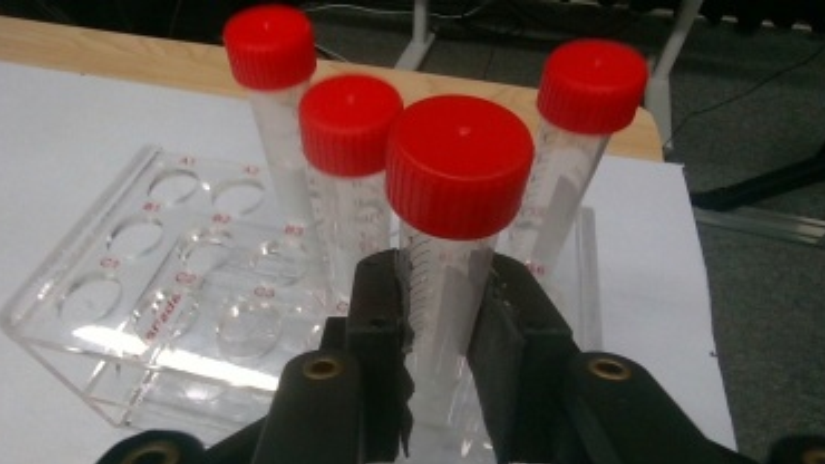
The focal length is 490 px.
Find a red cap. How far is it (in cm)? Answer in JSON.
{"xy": [460, 148], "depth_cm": 5.4}
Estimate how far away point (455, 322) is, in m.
0.08
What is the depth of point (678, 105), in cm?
140.4
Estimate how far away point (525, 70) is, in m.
1.53
